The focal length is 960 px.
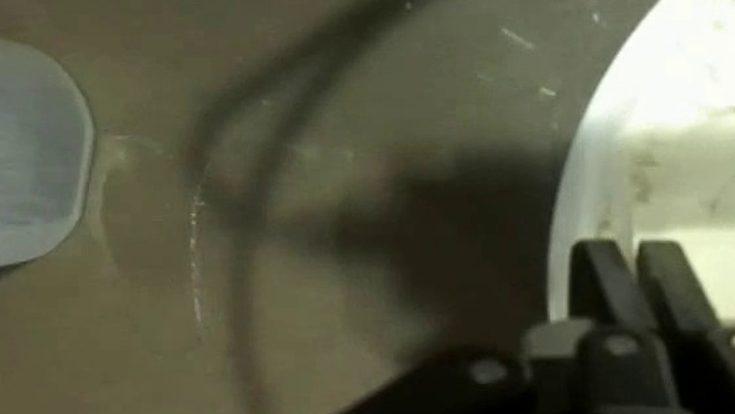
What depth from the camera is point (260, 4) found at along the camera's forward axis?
288 mm

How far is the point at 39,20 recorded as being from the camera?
316mm

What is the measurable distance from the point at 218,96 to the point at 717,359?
20.3cm

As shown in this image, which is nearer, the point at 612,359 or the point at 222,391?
the point at 612,359

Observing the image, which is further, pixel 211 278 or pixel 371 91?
pixel 211 278

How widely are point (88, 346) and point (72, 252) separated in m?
0.030

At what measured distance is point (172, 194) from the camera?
30.1cm

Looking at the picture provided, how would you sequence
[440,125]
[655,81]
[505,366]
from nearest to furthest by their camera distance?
[505,366] < [655,81] < [440,125]

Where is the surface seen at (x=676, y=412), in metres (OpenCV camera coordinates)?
(0.034, 0.022, 0.102)

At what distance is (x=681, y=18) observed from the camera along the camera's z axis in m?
0.180

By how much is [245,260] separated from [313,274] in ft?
0.074

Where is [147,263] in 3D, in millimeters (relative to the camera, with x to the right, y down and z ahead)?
(-67, 18, 305)

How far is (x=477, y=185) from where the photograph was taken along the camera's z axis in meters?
0.266

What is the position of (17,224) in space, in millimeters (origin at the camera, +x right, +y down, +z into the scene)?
(-101, 5, 293)

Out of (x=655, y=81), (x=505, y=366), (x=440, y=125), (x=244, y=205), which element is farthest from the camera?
(x=244, y=205)

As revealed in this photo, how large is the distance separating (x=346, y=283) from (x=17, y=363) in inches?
4.65

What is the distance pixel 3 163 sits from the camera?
0.927ft

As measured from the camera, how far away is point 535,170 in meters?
0.260

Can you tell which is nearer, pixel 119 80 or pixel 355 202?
pixel 355 202

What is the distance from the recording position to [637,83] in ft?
0.605

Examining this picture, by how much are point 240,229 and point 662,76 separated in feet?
0.488

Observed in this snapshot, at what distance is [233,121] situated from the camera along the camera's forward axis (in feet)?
0.961

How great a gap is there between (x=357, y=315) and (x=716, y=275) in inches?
4.67
